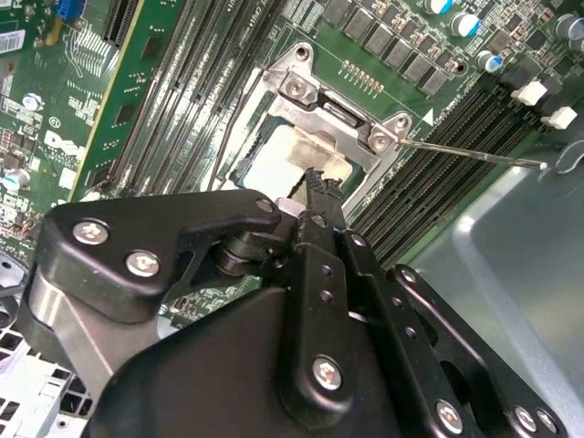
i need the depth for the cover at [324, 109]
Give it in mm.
Depth: 160 mm.
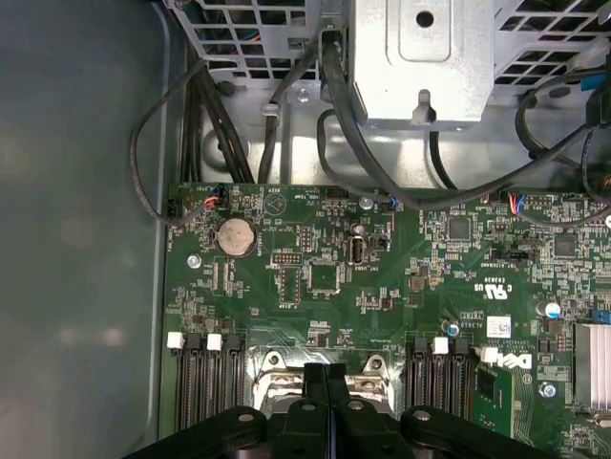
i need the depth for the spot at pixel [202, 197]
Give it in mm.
Depth: 212 mm.
